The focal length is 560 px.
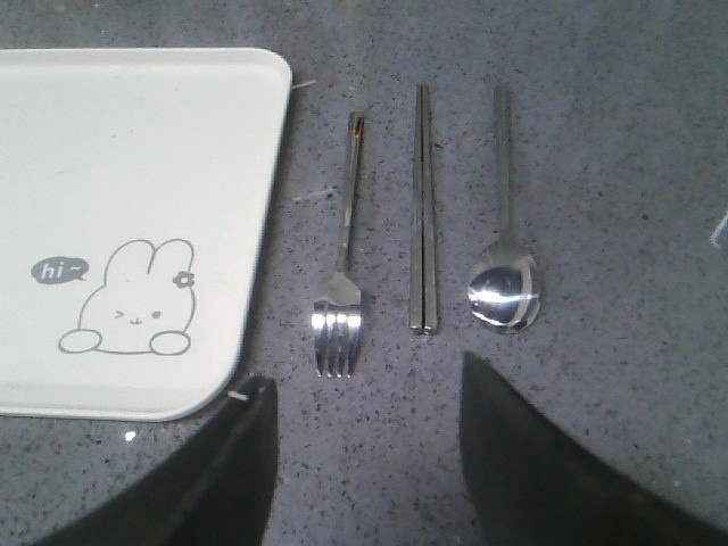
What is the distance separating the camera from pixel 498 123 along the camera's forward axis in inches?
14.09

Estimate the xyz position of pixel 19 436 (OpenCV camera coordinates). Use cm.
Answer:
(-15.9, 8.2, 26.4)

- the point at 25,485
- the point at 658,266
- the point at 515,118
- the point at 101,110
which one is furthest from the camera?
the point at 101,110

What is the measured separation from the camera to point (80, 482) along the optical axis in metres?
0.250

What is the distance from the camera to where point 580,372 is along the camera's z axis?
0.867 feet

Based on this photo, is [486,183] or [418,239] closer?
[418,239]

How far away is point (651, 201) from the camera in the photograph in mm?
318

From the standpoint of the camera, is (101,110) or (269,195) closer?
(269,195)

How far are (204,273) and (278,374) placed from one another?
0.075 meters

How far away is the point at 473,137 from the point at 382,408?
0.185m

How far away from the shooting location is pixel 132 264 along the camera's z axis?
313 mm

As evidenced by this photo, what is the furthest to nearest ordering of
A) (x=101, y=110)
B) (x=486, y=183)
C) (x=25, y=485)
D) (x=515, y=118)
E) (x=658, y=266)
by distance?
(x=101, y=110) > (x=515, y=118) > (x=486, y=183) > (x=658, y=266) > (x=25, y=485)

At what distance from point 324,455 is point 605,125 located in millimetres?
262

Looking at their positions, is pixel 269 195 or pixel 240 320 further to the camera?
pixel 269 195

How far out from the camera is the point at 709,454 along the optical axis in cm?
24.1

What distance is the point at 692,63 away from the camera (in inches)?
15.06

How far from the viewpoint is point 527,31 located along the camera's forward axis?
1.353 ft

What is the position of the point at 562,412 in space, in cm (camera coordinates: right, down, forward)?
(9.1, 6.9, 25.5)

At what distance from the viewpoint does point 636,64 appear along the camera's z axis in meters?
0.385

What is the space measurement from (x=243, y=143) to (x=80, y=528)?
318 millimetres

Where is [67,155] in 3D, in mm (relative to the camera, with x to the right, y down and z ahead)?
(-189, -67, 364)

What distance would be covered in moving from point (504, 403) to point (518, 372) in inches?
7.11

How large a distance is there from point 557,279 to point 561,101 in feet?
0.454
